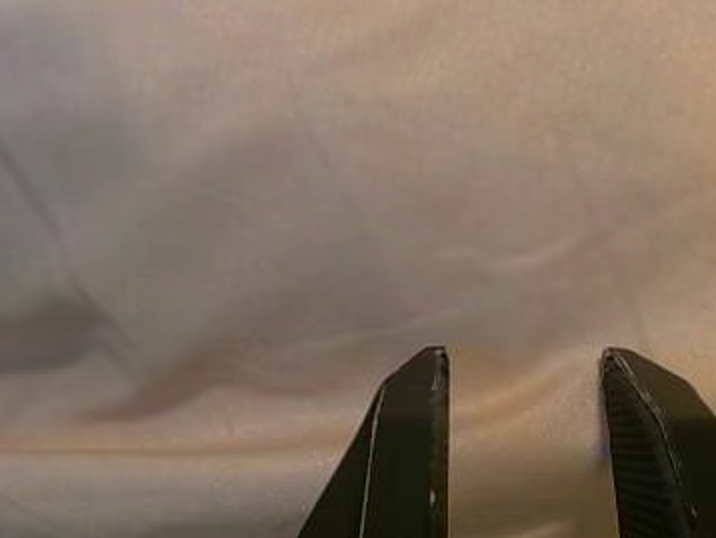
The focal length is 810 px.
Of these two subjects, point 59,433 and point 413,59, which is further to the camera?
point 59,433

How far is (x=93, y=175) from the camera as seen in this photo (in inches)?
4.91

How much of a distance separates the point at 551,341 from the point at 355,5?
0.180 ft

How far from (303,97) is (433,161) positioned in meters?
0.020

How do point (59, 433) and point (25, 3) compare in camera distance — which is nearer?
point (25, 3)

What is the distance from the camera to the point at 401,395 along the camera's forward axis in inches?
3.71

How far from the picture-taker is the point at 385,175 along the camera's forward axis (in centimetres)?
11.5

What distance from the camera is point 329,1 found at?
0.365 ft

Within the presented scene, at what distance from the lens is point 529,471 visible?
0.113 meters

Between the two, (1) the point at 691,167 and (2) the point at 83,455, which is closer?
(1) the point at 691,167

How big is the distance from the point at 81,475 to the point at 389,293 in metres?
0.074

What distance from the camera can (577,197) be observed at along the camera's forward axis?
0.373ft

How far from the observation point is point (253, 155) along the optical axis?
116 millimetres

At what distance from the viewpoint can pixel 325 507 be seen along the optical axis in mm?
80

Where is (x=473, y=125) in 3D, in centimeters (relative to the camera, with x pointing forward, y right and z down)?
(11.2, 1.6, -2.0)

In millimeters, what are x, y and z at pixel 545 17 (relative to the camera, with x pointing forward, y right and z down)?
(112, 26, -36)

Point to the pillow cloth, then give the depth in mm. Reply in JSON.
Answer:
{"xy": [423, 99], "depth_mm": 112}
